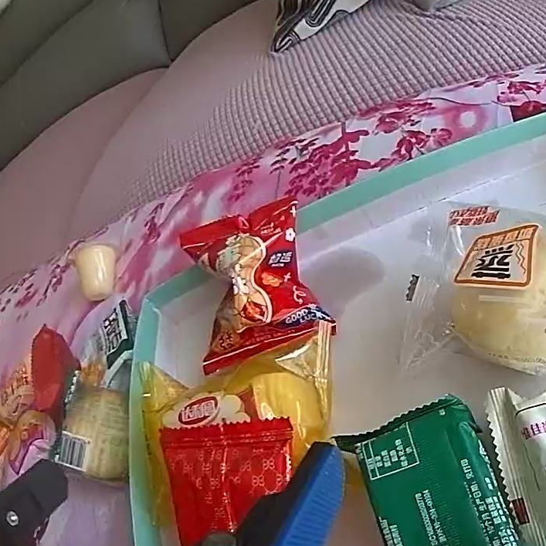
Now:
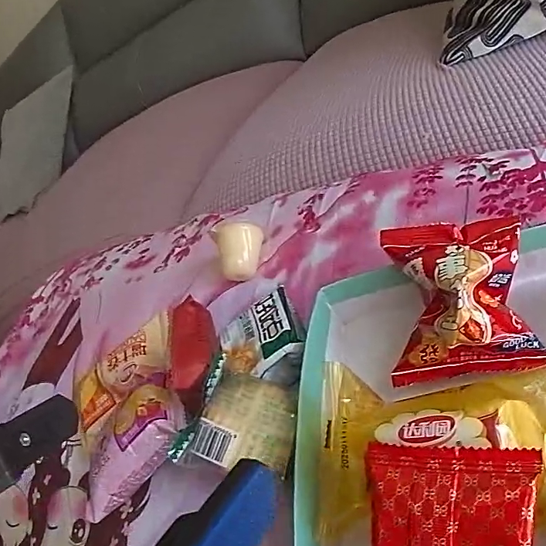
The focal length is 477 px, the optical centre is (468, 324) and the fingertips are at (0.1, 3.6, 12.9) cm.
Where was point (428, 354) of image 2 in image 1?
[225, 340]
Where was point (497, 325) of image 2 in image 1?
[280, 303]
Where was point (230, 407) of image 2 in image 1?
[82, 417]
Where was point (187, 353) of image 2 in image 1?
[45, 376]
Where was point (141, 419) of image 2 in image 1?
[24, 443]
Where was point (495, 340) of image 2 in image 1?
[277, 317]
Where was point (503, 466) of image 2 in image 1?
[260, 436]
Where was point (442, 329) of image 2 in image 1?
[228, 315]
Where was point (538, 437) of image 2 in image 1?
[291, 405]
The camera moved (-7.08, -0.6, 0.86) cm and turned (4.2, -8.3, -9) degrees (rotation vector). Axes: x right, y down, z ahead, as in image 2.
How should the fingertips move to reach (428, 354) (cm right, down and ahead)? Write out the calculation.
In image 1: (225, 340)
Lens distortion: too large to triangulate
Depth: about 21.9 cm
Right of the camera = (x - centre x) * depth / focal length = (428 - 468) * 21.9 / 477 = -1.8 cm
Down from the camera = (y - centre y) * depth / focal length = (354 - 324) * 21.9 / 477 = 1.4 cm
From the fingertips = (right, down, depth) - fingertips = (-1.8, 1.4, 21.9) - (0.1, 3.6, 12.9) = (-1.9, -2.2, 9.0) cm
Is that point where the fingertips would close? no
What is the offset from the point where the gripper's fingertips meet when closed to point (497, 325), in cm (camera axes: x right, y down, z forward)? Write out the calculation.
In image 1: (280, 303)
Lens distortion: too large to triangulate
Depth: about 21.6 cm
Right of the camera = (x - centre x) * depth / focal length = (497 - 468) * 21.6 / 477 = 1.3 cm
Down from the camera = (y - centre y) * depth / focal length = (325 - 324) * 21.6 / 477 = 0.0 cm
From the fingertips = (right, down, depth) - fingertips = (1.3, 0.0, 21.6) - (0.1, 3.6, 12.9) = (1.2, -3.6, 8.7) cm
Is that point where the fingertips would close? no
